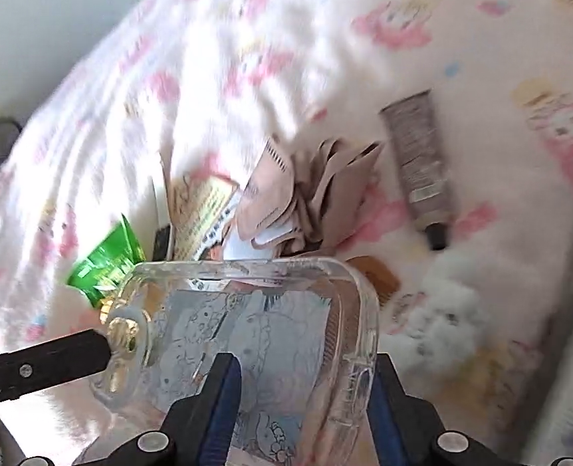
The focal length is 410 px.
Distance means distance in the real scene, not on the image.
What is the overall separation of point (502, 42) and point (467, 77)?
0.198 ft

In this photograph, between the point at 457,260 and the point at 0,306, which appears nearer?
the point at 457,260

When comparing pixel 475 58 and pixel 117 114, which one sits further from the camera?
pixel 117 114

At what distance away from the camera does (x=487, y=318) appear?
21.5 centimetres

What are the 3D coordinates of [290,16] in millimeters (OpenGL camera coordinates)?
(3, 264, -450)

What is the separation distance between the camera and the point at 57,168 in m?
0.501

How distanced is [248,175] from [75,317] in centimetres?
22.1

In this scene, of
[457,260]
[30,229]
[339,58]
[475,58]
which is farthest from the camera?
[30,229]

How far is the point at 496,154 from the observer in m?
0.272

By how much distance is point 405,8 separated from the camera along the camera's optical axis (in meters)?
0.376

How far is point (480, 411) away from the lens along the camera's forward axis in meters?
0.201

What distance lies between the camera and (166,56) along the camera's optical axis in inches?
20.63

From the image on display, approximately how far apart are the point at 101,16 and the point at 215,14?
152.9cm

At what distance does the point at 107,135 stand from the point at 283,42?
0.823 feet

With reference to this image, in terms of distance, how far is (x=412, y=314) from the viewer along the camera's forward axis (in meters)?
0.235

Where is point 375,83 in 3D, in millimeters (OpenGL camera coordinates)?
(79, 136, -347)

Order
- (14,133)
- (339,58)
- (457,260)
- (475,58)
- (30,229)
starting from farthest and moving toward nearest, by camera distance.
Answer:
1. (14,133)
2. (30,229)
3. (339,58)
4. (475,58)
5. (457,260)

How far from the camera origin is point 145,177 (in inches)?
16.23

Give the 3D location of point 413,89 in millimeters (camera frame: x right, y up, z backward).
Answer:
(109, 125, -328)

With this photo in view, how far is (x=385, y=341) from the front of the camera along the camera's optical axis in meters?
0.232

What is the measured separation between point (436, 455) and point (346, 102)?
0.325 metres

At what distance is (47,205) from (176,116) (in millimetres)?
212

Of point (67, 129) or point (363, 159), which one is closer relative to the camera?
point (363, 159)
